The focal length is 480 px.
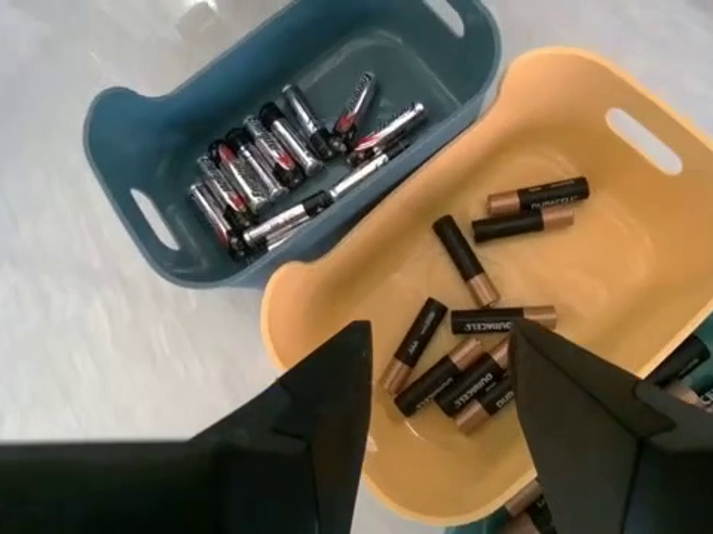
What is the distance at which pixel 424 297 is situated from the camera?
212mm

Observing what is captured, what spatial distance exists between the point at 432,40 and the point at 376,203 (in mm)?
85

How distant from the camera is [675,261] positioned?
177mm

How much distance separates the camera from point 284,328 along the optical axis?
17.5 cm

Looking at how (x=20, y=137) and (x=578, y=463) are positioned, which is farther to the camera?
(x=20, y=137)

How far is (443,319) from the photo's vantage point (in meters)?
0.21

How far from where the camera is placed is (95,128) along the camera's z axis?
0.20 m

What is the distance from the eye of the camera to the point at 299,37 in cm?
23.0

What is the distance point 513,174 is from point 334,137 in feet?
0.28

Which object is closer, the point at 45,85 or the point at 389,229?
the point at 389,229

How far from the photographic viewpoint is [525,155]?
0.21m

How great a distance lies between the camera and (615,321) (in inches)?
7.35

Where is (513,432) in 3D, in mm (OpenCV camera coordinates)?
(60, 63, 180)

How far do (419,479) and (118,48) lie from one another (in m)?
0.28

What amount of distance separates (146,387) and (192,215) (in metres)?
0.09

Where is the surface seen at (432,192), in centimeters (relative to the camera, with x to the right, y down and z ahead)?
(3.3, -3.2, 20.3)

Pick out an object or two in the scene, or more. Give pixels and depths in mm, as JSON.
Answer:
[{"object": "blue tray", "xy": [146, 126], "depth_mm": 222}, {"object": "yellow tray", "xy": [673, 260], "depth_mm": 178}]

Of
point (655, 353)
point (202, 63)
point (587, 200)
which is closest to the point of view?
point (655, 353)
